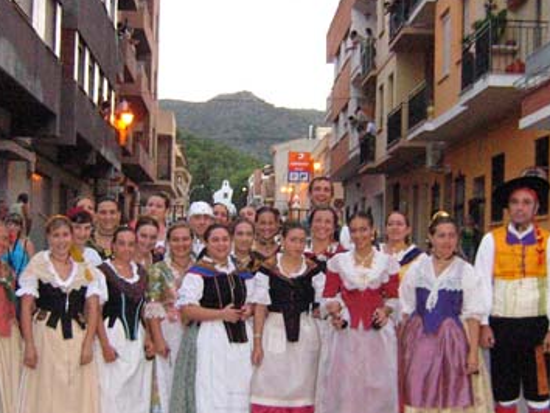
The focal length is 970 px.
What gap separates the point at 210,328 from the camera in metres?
7.05

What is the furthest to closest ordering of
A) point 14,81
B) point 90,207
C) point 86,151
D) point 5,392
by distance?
point 86,151
point 14,81
point 90,207
point 5,392

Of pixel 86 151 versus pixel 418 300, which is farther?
pixel 86 151

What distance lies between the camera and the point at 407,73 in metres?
32.1

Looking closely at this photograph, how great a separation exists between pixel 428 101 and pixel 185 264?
2046cm

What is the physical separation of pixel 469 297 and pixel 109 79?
84.5 feet

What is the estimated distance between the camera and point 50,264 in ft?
22.4

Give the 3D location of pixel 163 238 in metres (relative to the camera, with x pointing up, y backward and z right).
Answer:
(-0.31, -9.51, -1.09)

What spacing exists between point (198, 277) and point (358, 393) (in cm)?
143

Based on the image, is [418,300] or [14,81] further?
[14,81]

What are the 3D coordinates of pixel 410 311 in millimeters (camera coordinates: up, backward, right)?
(-761, -7019, 986)

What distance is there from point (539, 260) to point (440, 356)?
1021 millimetres

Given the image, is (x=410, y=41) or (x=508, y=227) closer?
(x=508, y=227)

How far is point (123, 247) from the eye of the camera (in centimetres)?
709

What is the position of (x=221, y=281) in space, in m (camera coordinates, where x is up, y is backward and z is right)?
(-0.55, -7.09, -0.39)

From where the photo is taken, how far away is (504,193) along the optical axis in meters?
7.38

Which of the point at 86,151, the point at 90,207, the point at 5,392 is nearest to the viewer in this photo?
the point at 5,392

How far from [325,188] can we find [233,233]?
1.72 metres

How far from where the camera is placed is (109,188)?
1449 inches

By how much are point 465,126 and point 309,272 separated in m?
18.8

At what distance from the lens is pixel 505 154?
2297 cm

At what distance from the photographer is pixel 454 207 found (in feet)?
92.3

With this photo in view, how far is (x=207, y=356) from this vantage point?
6986 mm
